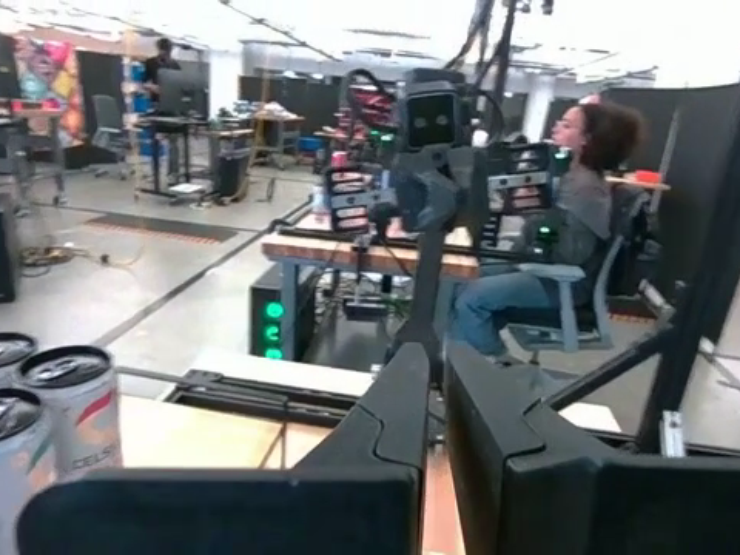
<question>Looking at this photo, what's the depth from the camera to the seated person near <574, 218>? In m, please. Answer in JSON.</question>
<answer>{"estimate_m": 2.046}</answer>
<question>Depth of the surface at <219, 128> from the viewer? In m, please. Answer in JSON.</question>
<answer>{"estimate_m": 5.169}</answer>
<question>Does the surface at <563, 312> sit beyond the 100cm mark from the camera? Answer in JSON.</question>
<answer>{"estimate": true}</answer>
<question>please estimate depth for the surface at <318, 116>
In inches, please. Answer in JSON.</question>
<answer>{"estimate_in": 202.0}</answer>
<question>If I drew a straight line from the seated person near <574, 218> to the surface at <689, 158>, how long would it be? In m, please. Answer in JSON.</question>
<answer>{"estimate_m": 2.028}</answer>
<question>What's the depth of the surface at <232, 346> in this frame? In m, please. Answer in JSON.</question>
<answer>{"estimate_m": 2.790}</answer>
